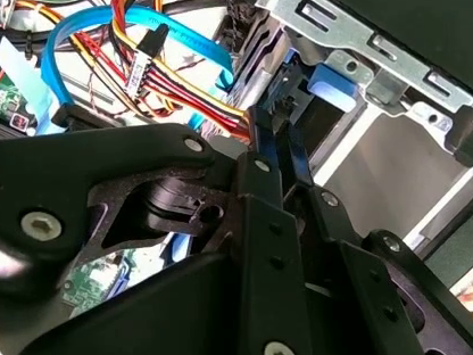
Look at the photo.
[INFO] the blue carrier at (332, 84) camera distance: 5.9 inches.
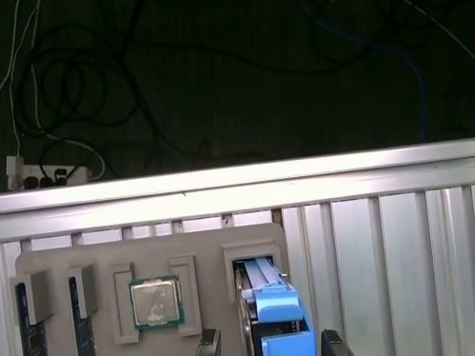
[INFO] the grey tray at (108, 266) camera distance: 11.3 inches.
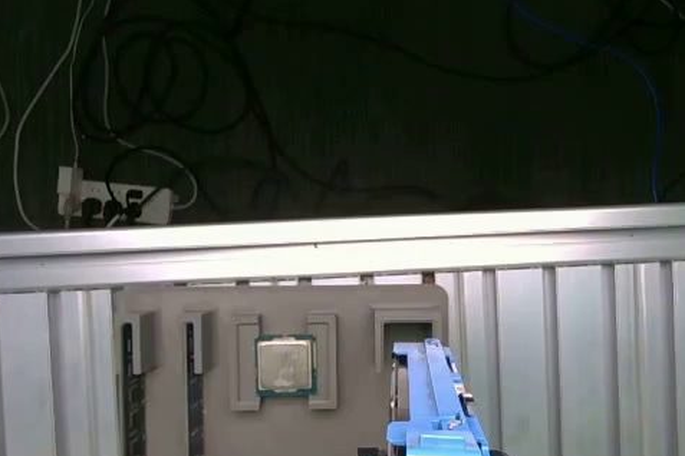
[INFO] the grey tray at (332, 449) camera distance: 14.0 inches.
